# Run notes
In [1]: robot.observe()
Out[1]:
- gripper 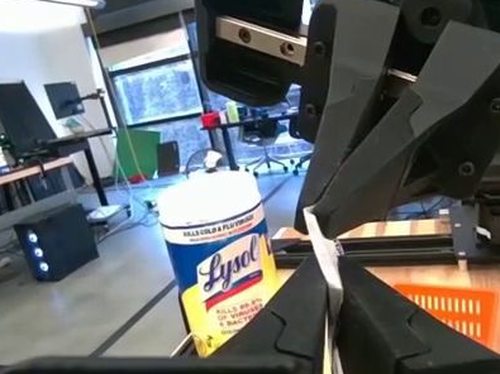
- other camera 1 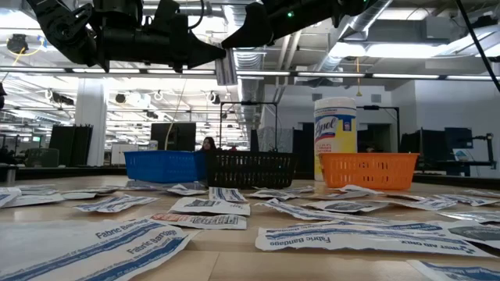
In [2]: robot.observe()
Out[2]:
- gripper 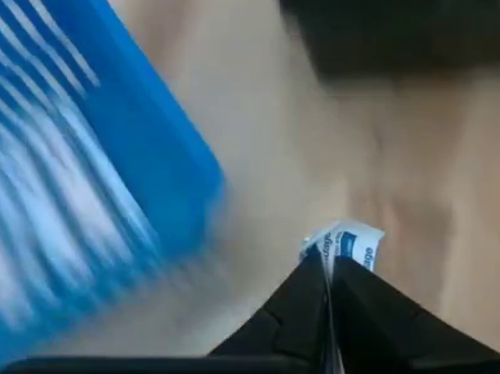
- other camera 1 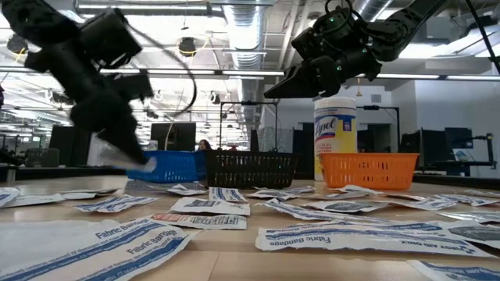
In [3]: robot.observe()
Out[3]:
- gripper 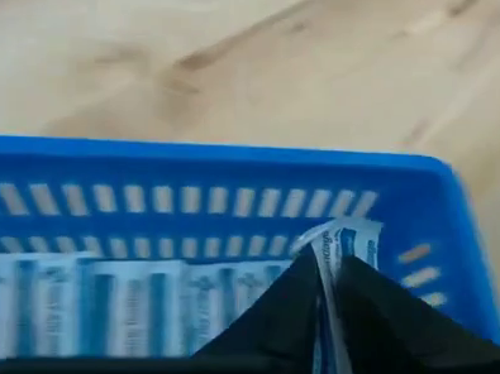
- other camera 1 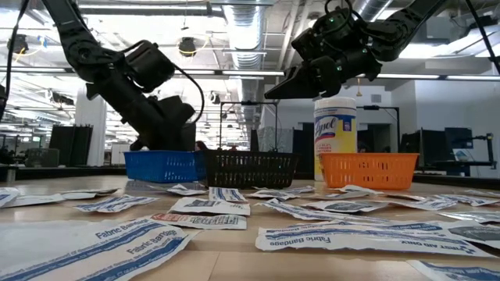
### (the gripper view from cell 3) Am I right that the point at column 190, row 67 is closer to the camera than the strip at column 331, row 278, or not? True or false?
false

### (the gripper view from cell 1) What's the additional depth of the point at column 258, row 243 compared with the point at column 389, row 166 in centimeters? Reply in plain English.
Relative to the point at column 389, row 166, the point at column 258, row 243 is further back by 30.5 centimetres.

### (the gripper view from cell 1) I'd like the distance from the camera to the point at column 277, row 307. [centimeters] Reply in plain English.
From where the picture was taken, the point at column 277, row 307 is about 7.3 centimetres away.

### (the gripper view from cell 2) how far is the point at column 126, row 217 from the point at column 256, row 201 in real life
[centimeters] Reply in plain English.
Taking depth into account, the point at column 256, row 201 and the point at column 126, row 217 are 5.0 centimetres apart.

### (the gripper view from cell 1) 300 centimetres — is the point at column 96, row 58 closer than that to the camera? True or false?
false

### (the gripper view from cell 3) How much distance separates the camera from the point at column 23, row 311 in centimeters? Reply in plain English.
From where the picture was taken, the point at column 23, row 311 is about 11.9 centimetres away.

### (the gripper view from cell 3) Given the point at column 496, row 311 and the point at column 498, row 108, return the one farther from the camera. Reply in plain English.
Seen from the camera, of the point at column 496, row 311 and the point at column 498, row 108 the further one is the point at column 498, row 108.

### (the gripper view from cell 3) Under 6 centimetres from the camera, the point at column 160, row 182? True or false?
false

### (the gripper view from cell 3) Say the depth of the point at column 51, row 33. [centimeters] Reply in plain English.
Along the camera's viewing axis, the point at column 51, row 33 is 18.4 centimetres out.

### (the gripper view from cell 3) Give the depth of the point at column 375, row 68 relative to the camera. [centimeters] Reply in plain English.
The point at column 375, row 68 has a depth from the camera of 20.3 centimetres.

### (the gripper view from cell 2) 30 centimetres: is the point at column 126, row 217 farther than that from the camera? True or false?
false

